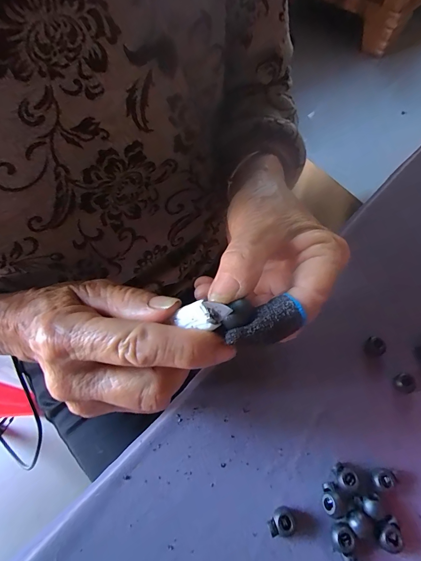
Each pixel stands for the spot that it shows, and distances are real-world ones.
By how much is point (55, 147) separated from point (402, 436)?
0.991ft

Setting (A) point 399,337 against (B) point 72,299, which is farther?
(A) point 399,337

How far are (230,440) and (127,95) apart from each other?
0.240 metres

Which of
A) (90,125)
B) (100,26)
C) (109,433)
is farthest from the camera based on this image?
(109,433)

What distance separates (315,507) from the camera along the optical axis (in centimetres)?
20.9

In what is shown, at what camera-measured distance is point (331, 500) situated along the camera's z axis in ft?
0.668

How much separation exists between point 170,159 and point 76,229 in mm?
80

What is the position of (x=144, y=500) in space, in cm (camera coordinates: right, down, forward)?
(-4.6, 15.4, 21.3)

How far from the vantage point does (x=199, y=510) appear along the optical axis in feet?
0.686

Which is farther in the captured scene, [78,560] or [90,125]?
[78,560]

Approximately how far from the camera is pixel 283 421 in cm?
23.8

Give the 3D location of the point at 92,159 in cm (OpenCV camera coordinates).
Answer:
(-7.0, -7.2, 18.0)

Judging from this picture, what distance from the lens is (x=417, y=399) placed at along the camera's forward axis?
244 millimetres

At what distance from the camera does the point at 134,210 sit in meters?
0.222

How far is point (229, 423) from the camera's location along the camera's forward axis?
0.774ft

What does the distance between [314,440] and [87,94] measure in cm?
27.1

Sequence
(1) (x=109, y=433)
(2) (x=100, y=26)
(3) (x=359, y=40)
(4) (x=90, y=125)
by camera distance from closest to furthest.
(2) (x=100, y=26) < (4) (x=90, y=125) < (1) (x=109, y=433) < (3) (x=359, y=40)

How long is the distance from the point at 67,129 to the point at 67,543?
25.6 centimetres

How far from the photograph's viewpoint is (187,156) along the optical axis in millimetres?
216

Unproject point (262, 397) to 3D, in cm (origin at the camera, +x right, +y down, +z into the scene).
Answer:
(4.2, 9.5, 24.7)

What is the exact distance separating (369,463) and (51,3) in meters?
0.322

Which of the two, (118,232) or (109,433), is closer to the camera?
(118,232)

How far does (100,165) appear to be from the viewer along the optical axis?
186 millimetres
